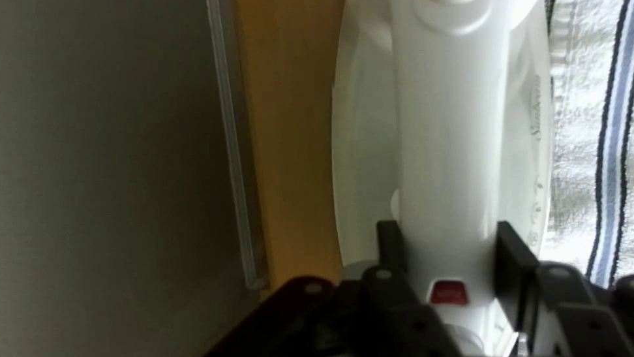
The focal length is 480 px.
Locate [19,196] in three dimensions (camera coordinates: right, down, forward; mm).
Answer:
(-262, 16, 449)

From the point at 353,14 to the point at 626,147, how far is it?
194mm

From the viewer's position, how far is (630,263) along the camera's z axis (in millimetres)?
276

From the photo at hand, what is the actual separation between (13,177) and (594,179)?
464 mm

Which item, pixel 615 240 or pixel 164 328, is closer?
pixel 615 240

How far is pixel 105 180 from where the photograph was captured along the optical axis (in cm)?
56.3

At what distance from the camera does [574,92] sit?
0.266 m

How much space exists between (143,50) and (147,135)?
0.112 metres

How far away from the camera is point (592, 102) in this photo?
26.6 cm

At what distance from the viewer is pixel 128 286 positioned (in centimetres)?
58.8

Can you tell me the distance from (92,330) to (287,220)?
32.2cm

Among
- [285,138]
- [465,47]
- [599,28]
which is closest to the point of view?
[465,47]

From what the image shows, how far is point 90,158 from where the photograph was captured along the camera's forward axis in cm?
54.3

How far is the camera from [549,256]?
0.284m

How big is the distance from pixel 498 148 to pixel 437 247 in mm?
37

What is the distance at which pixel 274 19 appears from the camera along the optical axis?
30.2 cm

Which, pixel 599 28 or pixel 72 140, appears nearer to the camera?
pixel 599 28

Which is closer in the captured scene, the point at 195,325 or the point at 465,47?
the point at 465,47

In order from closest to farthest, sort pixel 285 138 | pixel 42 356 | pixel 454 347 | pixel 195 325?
pixel 454 347 → pixel 285 138 → pixel 42 356 → pixel 195 325

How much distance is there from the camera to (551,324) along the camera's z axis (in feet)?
0.328

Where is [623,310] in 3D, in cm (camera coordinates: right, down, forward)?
(7.5, 3.2, 11.1)

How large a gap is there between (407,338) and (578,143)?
0.233 metres

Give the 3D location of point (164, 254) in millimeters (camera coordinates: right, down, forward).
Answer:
(-205, 104, 663)
